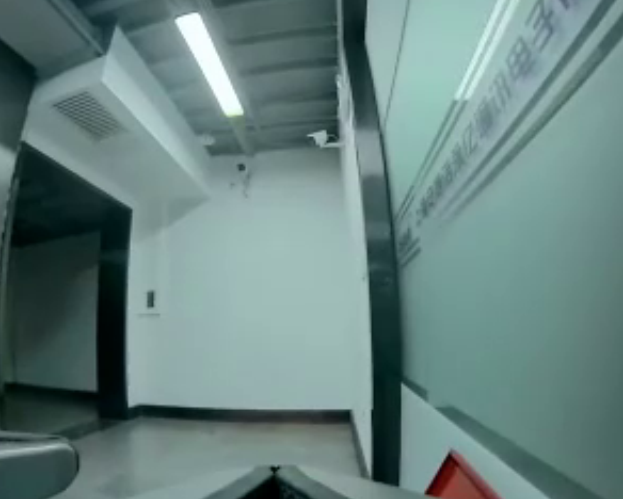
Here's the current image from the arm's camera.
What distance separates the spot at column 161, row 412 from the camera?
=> 308.7 centimetres
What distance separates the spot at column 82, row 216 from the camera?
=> 356.4 centimetres
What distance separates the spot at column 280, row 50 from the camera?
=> 285.3 centimetres
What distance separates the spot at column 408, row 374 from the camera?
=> 110.8 centimetres
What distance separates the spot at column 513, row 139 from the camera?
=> 44.0 centimetres
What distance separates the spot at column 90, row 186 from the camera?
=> 314.8 centimetres
